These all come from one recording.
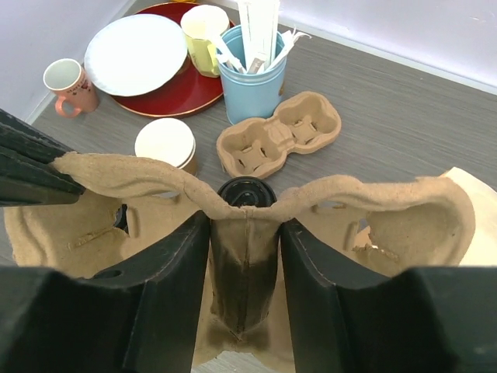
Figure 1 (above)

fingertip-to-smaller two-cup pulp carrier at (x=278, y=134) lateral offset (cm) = right: 4.9
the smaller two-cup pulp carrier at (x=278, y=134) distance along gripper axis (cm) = 31.2
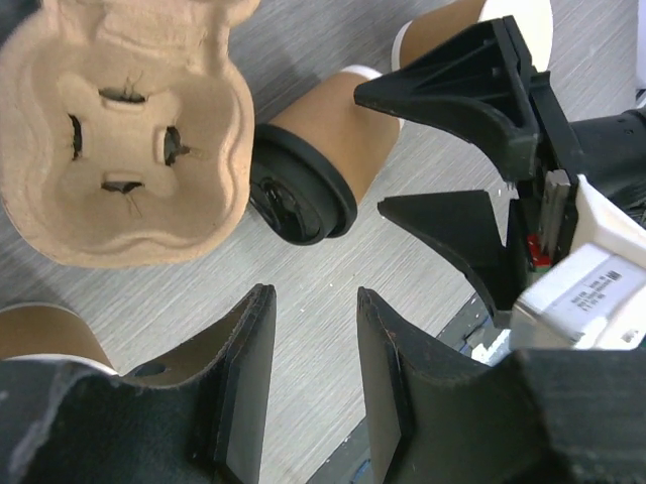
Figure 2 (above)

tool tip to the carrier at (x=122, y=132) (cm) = 13.6
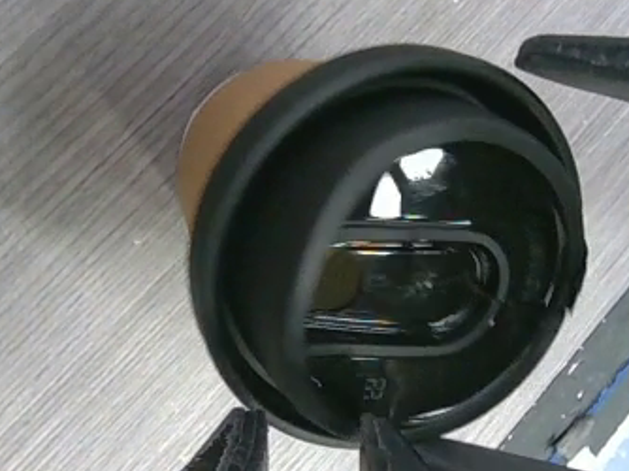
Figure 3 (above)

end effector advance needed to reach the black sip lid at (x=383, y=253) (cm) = 2.3
